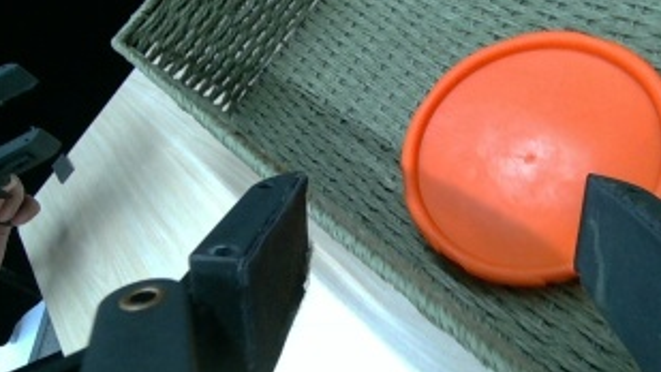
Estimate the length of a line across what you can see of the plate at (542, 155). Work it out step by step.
Real size: about 14.8 cm
Edges: (428, 241), (645, 64)
Apparent size = sqrt((645 - 428)^2 + (241 - 64)^2) = 280 px
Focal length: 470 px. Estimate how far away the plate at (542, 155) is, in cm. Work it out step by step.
Distance = focal length * real size / apparent size = 470 * 14.8 / 280 = 24.8 cm
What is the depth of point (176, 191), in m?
0.43
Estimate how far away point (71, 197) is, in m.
0.51
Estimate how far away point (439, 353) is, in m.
0.26
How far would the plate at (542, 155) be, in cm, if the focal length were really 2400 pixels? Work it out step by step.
Distance = focal length * real size / apparent size = 2400 * 14.8 / 280 = 126.9 cm
